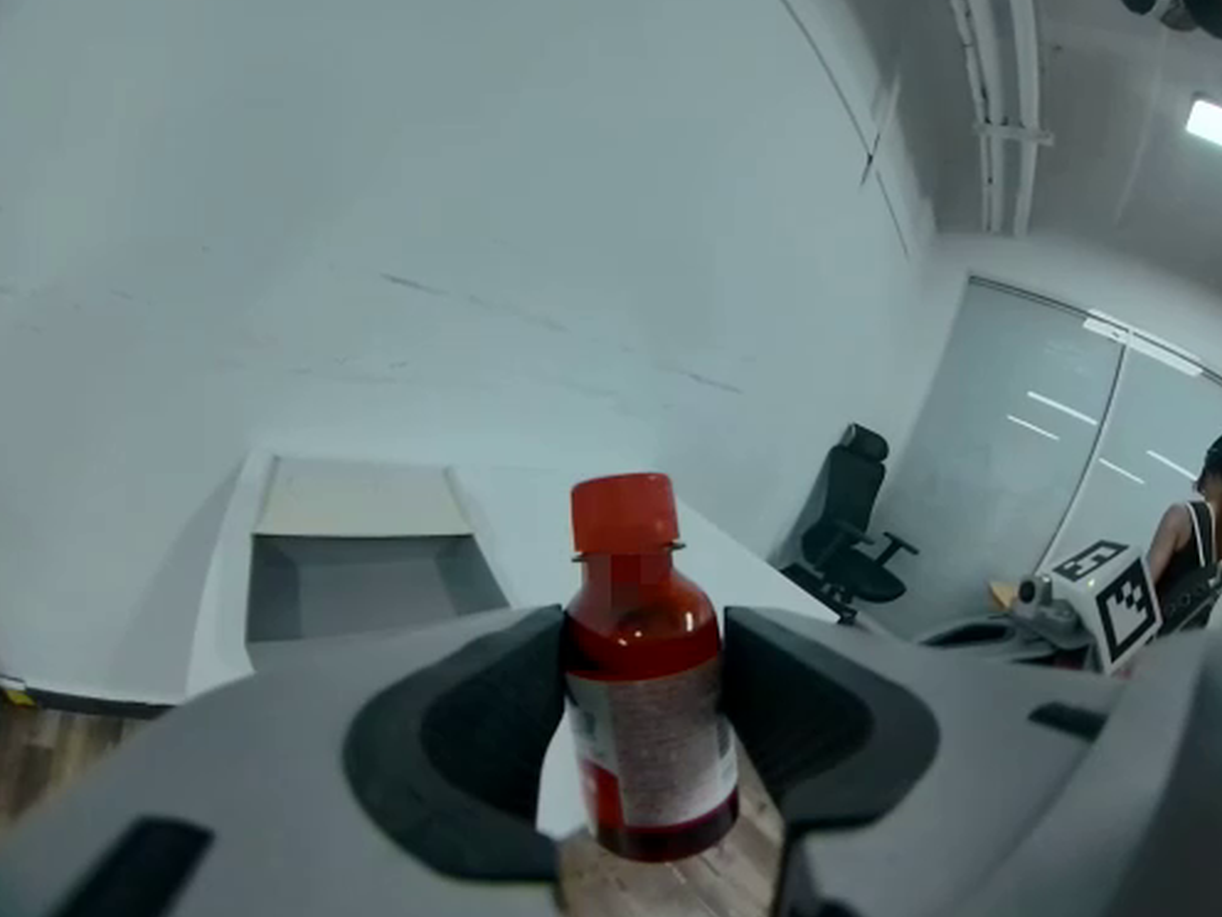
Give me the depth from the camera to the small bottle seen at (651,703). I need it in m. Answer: 0.07 metres or so.
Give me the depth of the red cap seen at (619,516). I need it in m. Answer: 0.09 metres or so.
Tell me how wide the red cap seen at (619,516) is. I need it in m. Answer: About 0.03 metres.
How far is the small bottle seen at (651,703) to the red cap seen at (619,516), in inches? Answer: Close to 2 inches.
